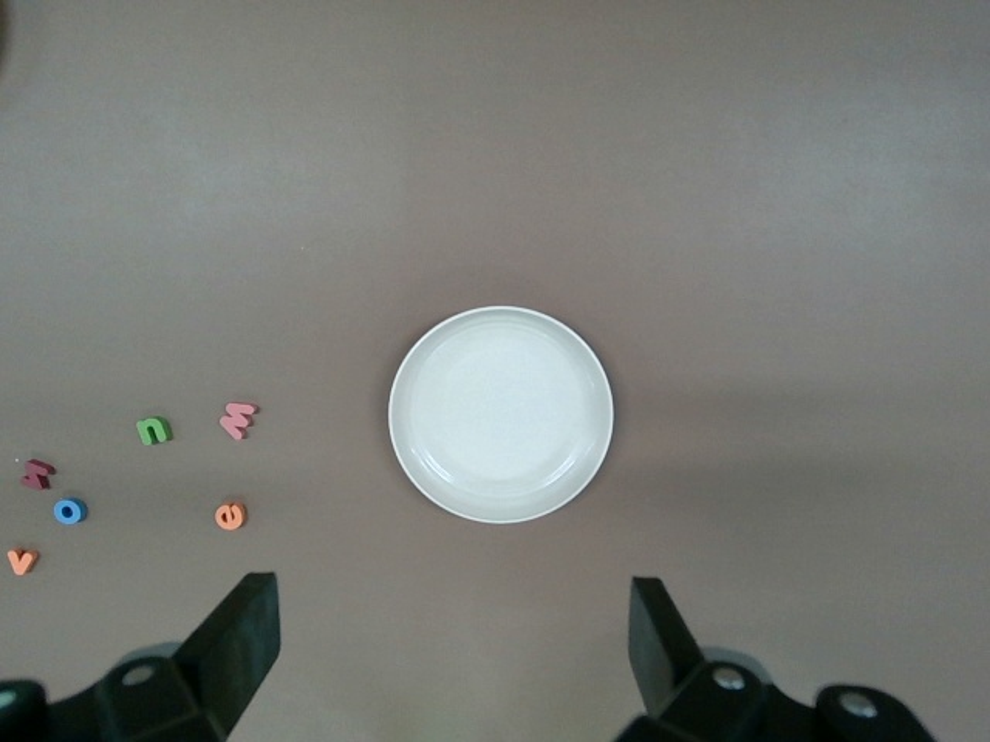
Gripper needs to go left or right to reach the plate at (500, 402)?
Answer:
Right
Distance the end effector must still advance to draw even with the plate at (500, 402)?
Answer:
Approximately 0.385 m
